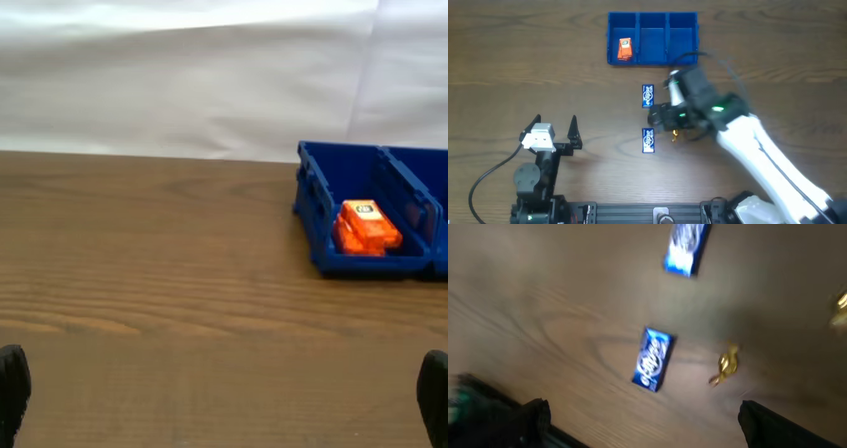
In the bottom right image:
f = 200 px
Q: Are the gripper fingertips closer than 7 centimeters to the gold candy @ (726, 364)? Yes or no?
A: no
